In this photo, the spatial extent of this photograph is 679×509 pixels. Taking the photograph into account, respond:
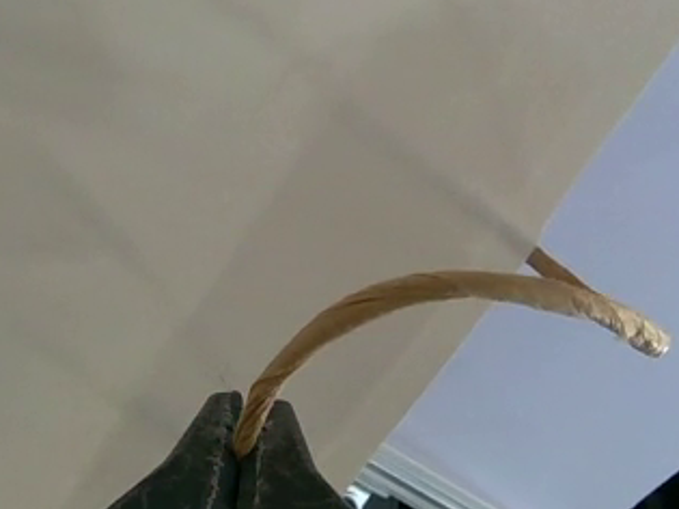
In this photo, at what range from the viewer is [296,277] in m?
0.190

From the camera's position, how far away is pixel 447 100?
186 mm

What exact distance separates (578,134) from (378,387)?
7.1 cm

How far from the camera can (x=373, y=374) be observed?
191 mm

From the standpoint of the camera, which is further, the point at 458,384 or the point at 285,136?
the point at 458,384

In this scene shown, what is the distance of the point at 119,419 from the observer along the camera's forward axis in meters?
0.192

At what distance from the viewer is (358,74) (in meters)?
0.182

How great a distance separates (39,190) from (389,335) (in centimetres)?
8.2

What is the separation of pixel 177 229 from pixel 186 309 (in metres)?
0.018

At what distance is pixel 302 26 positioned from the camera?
0.586 feet

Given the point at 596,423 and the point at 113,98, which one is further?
the point at 596,423

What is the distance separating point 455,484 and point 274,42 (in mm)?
933

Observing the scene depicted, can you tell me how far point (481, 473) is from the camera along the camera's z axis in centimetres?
102.9

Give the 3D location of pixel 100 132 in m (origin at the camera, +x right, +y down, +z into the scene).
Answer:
(-0.051, -0.026, 0.178)

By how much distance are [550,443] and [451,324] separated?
0.861 meters

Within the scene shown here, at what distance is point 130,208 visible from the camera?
0.184 m

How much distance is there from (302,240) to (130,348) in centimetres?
4.6

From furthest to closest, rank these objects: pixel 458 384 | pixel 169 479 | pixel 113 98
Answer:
1. pixel 458 384
2. pixel 113 98
3. pixel 169 479

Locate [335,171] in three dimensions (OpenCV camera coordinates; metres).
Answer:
(-0.001, -0.018, 0.187)

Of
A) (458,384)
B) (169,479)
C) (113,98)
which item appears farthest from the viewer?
(458,384)

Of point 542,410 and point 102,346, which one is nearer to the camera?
point 102,346

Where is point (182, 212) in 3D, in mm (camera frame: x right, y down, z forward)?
(-35, -9, 186)

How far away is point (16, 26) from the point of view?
16.8 cm
